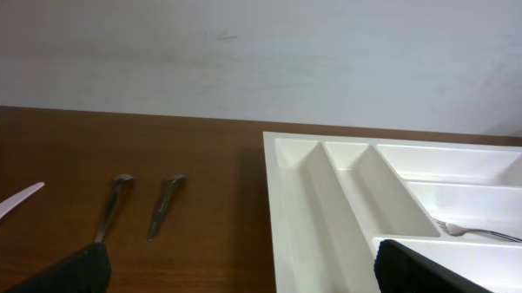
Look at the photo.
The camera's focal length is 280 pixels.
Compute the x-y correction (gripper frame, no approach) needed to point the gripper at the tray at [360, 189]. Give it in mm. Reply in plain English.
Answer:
To center the tray at [360, 189] on the tool axis, the gripper moves 177 millimetres to the right and 162 millimetres down.
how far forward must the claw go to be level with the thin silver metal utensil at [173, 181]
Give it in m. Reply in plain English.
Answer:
The approach depth from the fingertips to the thin silver metal utensil at [173, 181] is about 0.284 metres.
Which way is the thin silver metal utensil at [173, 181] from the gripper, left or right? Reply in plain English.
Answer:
The thin silver metal utensil at [173, 181] is positioned to the gripper's left.
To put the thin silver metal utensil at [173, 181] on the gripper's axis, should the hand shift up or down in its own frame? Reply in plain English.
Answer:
In the gripper frame, pointing straight at the thin silver metal utensil at [173, 181] requires the gripper to move down.
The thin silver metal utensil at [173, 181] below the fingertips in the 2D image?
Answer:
No.
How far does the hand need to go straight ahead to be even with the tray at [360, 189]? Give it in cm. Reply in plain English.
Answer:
In the pointing direction, the distance still to close between the jaws and the tray at [360, 189] is 29.5 centimetres.
